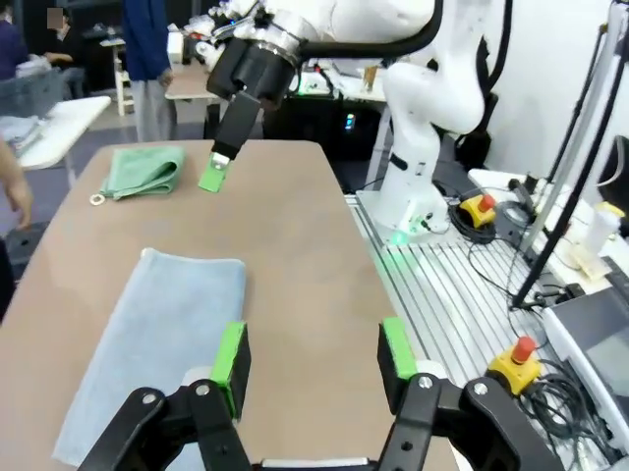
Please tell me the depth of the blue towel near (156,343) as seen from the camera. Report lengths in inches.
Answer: 16.2 inches
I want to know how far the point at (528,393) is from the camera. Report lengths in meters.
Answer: 0.518 meters
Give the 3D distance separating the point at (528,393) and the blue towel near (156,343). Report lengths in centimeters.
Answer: 61.3 centimeters
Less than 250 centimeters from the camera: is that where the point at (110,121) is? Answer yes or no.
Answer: no
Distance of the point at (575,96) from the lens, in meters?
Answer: 1.851 meters
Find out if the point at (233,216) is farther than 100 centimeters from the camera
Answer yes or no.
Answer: no
